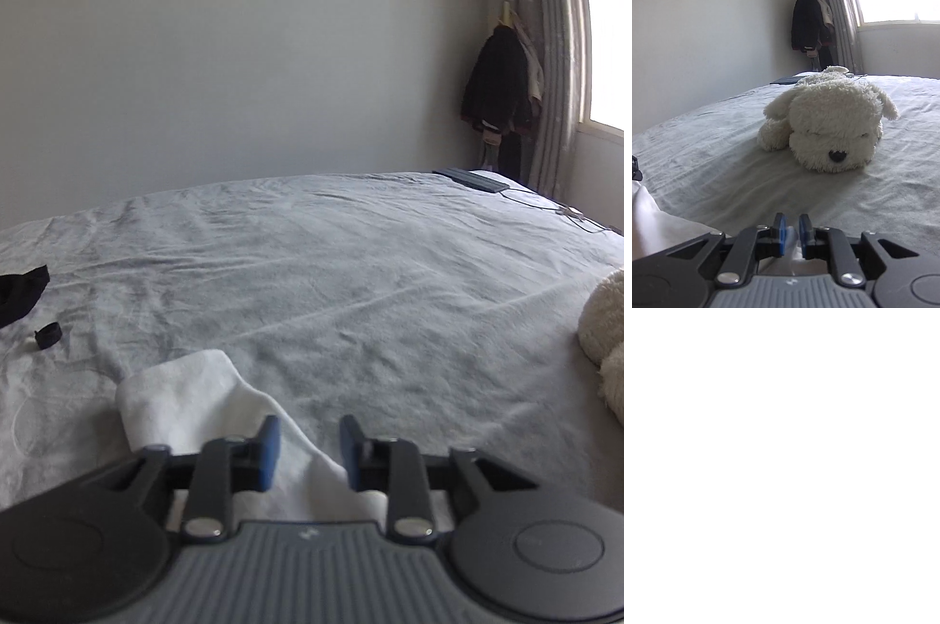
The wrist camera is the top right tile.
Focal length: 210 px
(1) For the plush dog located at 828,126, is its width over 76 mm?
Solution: Yes.
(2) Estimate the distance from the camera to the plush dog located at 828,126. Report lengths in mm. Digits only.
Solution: 245
